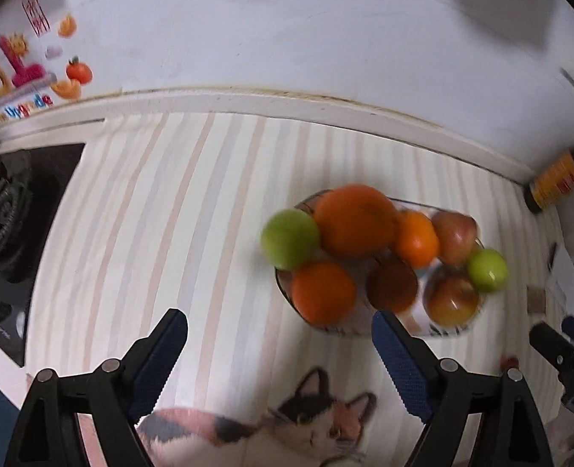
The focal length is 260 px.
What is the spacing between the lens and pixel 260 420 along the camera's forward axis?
0.222 meters

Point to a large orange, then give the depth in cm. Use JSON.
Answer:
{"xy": [355, 220], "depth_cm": 22.0}

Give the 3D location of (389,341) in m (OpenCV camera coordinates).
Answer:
(0.042, 0.043, 0.093)

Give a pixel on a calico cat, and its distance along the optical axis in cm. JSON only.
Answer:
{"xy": [276, 435], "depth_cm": 21.6}

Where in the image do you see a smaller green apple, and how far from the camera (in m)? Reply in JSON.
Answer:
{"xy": [487, 269], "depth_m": 0.224}

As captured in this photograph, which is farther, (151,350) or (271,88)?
(271,88)

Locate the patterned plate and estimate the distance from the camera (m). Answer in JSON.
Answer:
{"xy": [285, 290], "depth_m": 0.244}

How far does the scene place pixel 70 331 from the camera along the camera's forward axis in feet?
0.766

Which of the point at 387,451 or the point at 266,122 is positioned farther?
the point at 266,122

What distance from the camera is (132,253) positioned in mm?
277

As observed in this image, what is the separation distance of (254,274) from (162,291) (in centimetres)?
10.8

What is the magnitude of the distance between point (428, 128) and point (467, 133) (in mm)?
75

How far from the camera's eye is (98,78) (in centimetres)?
28.3

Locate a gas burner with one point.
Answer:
[0,218]

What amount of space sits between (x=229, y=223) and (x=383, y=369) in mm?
244

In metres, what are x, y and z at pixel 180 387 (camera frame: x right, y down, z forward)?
(-0.113, 0.166, 0.228)

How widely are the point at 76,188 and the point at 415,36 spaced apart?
50.7cm

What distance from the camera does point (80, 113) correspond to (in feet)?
1.104

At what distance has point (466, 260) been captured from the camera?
0.803 feet

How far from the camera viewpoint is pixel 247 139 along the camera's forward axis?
1.122 feet

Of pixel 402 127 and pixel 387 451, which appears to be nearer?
pixel 387 451

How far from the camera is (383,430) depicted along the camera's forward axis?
218mm

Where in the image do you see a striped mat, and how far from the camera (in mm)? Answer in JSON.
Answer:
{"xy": [140, 222], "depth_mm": 291}
